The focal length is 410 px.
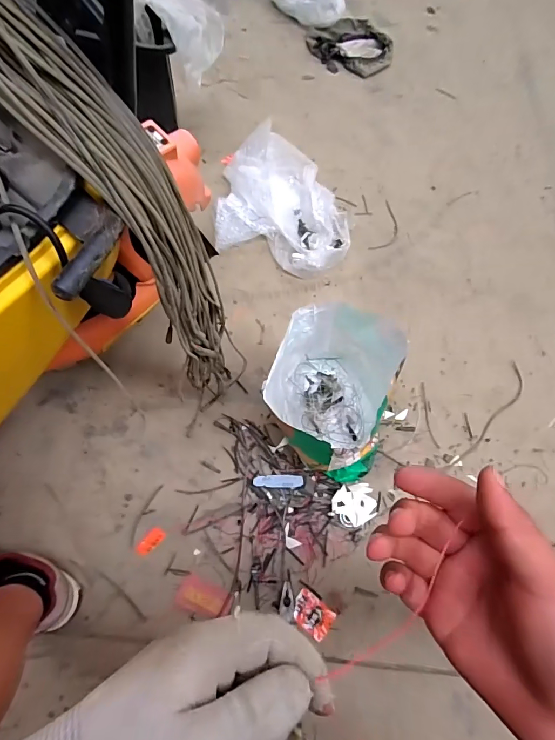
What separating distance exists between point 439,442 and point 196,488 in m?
0.491

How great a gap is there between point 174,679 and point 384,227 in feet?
3.509

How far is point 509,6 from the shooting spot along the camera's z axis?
1.643 meters

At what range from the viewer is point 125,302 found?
16.57 inches

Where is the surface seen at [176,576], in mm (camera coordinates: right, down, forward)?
(-169, 347, 684)

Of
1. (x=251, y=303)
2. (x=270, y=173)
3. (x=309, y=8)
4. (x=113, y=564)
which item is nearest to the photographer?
(x=113, y=564)

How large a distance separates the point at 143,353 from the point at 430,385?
604 millimetres

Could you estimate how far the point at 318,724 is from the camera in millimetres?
614

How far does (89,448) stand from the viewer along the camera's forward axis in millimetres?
765

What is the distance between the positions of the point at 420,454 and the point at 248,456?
342 millimetres

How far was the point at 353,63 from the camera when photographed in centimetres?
135.8

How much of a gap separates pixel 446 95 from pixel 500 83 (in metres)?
0.199

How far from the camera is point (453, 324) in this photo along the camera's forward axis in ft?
3.127

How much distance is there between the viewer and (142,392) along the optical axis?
0.820 metres

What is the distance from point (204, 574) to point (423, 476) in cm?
57.9

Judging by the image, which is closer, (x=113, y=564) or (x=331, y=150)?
(x=113, y=564)

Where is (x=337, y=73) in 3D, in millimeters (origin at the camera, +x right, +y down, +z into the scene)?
(199, -980, 1345)

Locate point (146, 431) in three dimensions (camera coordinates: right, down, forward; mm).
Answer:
(-254, 119, 787)

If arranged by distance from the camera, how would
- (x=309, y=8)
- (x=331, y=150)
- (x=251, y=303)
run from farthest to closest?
1. (x=309, y=8)
2. (x=331, y=150)
3. (x=251, y=303)

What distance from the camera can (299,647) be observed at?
0.202 meters

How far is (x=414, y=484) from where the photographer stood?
0.759 feet

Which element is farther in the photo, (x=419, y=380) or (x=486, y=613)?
(x=419, y=380)

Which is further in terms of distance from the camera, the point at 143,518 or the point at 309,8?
the point at 309,8
